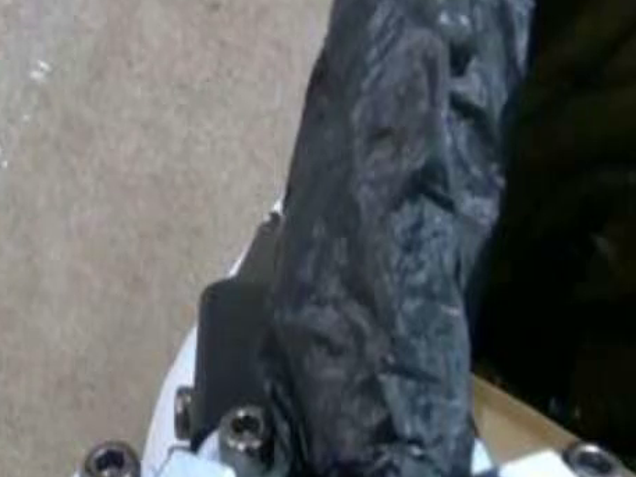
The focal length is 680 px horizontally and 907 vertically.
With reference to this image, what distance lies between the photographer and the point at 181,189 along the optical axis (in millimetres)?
587

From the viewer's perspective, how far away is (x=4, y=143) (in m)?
0.552

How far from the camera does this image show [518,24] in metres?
0.114

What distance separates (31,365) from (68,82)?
217 mm

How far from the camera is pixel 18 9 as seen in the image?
2.038 ft

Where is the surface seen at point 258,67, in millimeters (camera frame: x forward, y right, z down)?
(684, -62, -129)

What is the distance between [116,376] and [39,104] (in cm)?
21.0

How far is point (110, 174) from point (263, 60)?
0.195 m

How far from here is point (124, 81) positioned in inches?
24.47

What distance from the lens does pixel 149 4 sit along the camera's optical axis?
67.6 centimetres

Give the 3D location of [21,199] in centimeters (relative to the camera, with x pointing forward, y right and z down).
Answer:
(53.3, -24.3, -2.4)

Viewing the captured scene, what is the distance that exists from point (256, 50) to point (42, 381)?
1.118 ft

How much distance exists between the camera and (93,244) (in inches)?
21.16

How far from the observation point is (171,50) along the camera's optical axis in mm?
658

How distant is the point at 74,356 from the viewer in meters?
0.490

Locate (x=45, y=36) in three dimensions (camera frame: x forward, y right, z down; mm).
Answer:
(616, -256, -142)
